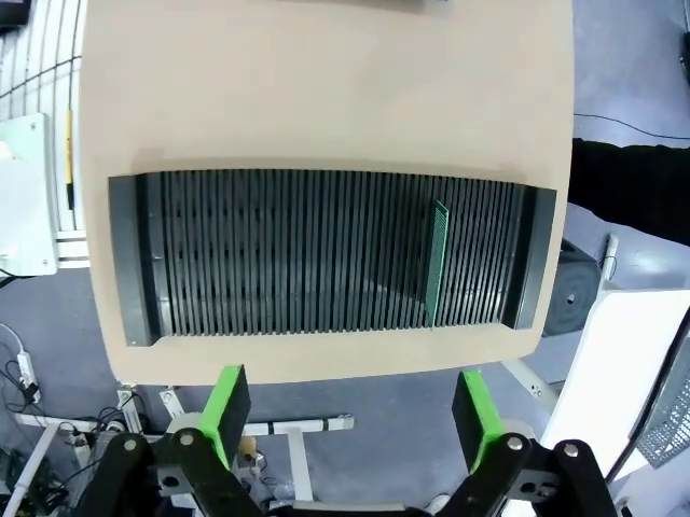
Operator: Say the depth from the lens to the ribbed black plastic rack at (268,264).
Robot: About 39.1 cm.
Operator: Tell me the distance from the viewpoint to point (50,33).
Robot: Somewhere near 37.2 cm.
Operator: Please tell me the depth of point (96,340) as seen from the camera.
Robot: Somewhere near 129.6 cm.
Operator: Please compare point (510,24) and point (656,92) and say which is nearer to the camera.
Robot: Point (510,24) is nearer the lens.
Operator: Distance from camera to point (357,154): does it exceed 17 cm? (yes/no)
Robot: yes
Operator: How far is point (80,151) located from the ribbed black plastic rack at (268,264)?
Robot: roughly 24.6 cm
